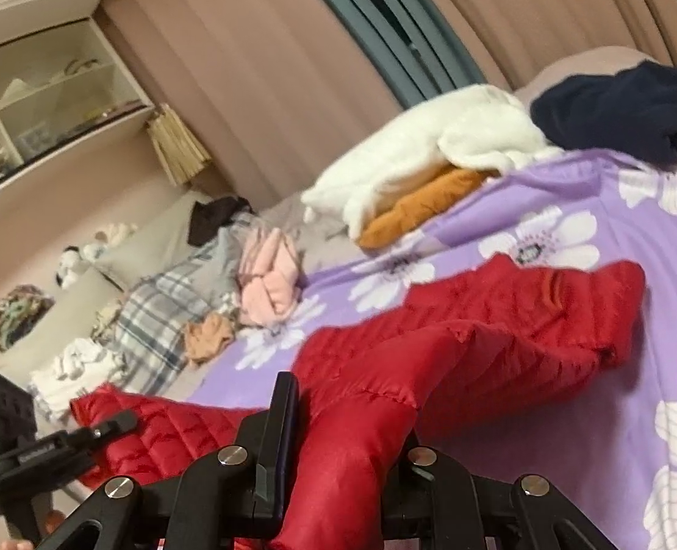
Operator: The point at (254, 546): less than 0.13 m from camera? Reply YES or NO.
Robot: YES.
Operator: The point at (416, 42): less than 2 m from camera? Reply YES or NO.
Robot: YES.
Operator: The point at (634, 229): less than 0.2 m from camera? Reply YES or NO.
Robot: NO.
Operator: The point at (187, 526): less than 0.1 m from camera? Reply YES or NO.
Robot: YES.
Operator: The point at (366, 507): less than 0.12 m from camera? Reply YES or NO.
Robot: YES.
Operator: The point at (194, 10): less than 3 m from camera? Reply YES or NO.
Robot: YES.
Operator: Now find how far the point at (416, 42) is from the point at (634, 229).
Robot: 1.141 m.
